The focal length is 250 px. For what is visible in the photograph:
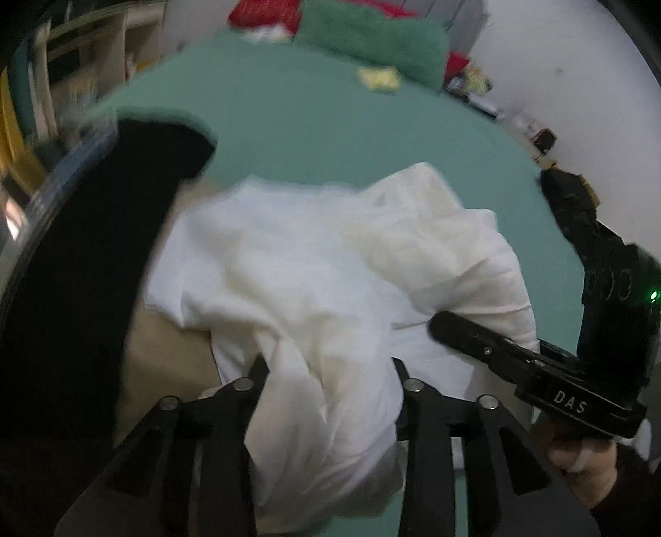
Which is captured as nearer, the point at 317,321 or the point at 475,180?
the point at 317,321

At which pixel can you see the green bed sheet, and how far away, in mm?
[310,123], 304 mm

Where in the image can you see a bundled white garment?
(310, 264)

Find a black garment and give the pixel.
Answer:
[83,247]

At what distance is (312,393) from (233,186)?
0.634ft

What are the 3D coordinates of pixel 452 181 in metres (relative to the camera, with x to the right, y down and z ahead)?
(0.189, -0.134, 0.337)

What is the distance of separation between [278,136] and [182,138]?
0.552 ft

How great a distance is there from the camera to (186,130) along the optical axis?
0.124 m

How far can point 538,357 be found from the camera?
0.093 m

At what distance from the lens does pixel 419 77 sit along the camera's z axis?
28.91 inches

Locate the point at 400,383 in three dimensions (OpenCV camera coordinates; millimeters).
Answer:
(24, 37, 75)

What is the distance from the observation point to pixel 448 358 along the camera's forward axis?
0.399 ft

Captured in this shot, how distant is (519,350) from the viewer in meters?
0.101

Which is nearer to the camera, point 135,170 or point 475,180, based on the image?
point 135,170

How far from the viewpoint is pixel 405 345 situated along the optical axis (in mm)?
124

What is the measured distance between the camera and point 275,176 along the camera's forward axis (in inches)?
8.96

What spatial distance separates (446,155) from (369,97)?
211mm

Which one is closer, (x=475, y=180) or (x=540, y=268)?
(x=540, y=268)

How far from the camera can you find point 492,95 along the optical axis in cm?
139.9

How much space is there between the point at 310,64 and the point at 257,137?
0.455m
